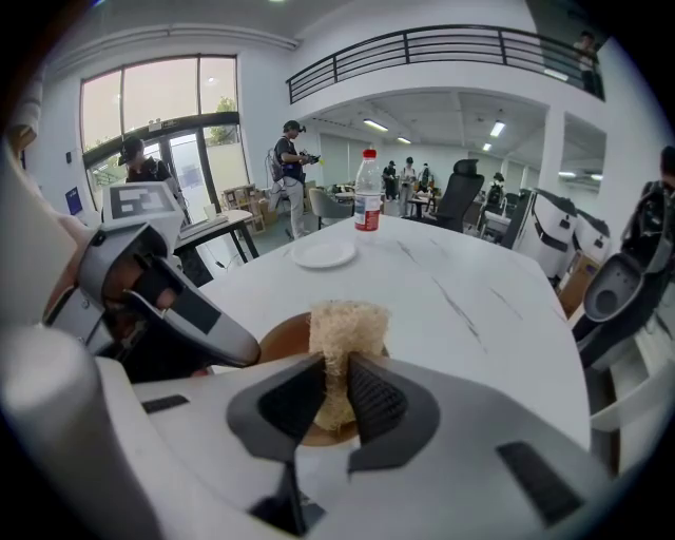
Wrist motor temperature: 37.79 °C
Estimate how far from the lens the scrubber near column 342, row 321 is.
about 0.11 m
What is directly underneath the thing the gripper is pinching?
A round brown dish or bowl is underneath it.
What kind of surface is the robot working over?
It's a white tabletop with dark, marble-like veins.
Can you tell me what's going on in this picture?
A gripper holds a pale, rough-textured, fibrous piece over a white table in a large room, with people, chairs and a railed balcony in the background.
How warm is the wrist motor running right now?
The wrist motor is at 37.79 °C.
